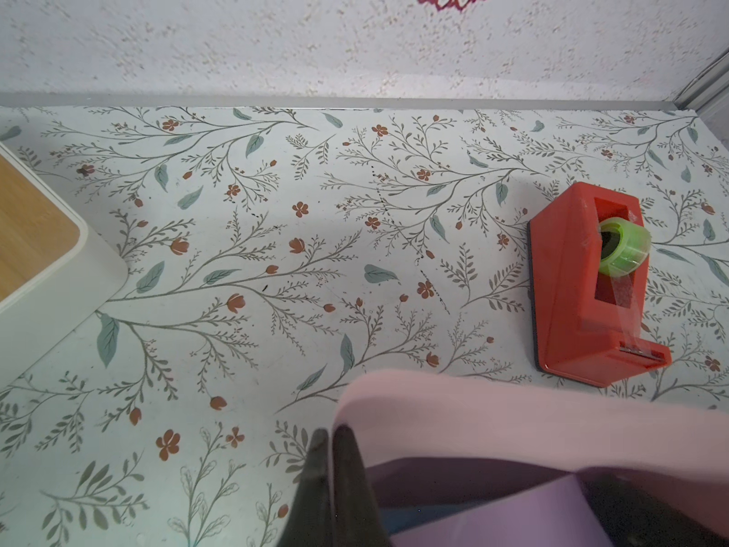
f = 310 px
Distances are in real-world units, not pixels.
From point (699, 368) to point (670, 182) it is 22.5 centimeters.
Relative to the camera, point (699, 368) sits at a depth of 29.8 centimeters.
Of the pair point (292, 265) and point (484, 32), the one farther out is point (484, 32).
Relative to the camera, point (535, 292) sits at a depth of 29.7 centimeters.
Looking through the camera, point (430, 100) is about 41.8 centimeters away.
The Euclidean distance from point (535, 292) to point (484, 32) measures 29.9 centimeters.
